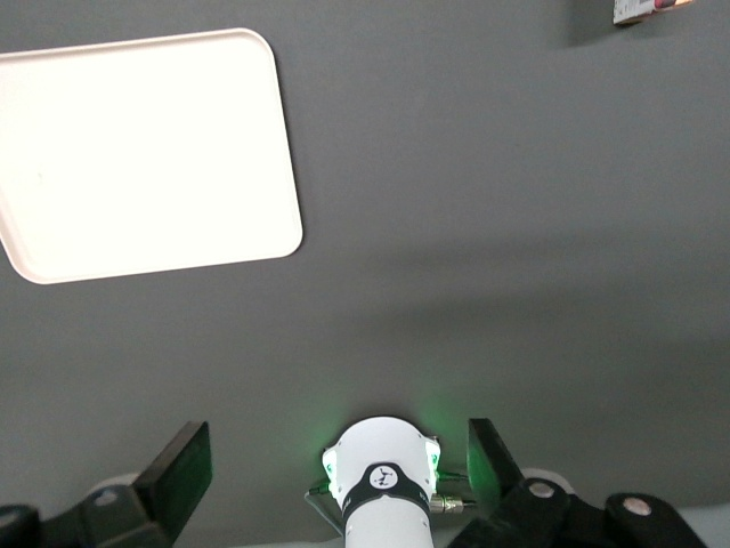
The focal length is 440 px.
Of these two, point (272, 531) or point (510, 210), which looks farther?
point (272, 531)

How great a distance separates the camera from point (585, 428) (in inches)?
27.12

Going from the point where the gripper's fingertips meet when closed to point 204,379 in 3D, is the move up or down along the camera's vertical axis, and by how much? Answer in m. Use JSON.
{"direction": "down", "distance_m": 0.094}

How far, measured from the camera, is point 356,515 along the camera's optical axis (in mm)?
514

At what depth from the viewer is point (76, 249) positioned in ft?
1.891

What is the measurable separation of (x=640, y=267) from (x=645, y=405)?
0.758 ft

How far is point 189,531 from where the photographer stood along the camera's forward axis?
75.0 cm

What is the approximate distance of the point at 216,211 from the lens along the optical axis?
1.850 feet

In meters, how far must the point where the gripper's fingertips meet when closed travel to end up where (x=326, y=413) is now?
0.534

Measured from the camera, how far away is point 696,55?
19.86 inches

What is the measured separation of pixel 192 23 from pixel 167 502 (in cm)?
52.5

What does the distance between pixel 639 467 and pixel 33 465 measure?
0.969 m

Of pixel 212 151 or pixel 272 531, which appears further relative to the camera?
pixel 272 531

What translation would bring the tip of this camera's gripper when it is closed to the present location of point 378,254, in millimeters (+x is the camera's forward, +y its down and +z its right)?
(421, -87, 25)

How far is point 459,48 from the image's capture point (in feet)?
1.637

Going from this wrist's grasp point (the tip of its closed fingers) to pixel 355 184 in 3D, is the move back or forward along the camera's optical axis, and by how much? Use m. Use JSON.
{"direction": "forward", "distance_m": 0.388}

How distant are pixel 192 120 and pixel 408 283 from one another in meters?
0.337

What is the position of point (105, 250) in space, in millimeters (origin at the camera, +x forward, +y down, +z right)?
(578, -39, -345)

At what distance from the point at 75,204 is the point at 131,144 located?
0.365 feet

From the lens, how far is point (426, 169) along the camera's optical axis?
0.547 m

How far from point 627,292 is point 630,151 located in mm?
192

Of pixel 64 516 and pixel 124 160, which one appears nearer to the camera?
pixel 64 516

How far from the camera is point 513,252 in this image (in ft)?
1.924

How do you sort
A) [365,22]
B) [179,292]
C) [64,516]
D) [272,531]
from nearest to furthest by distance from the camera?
1. [64,516]
2. [365,22]
3. [179,292]
4. [272,531]

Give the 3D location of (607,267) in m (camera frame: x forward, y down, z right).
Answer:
(0.594, -0.017, 0.323)

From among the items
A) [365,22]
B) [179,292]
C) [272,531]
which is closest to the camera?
[365,22]

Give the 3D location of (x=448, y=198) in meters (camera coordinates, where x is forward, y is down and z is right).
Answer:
(0.560, -0.103, 0.102)
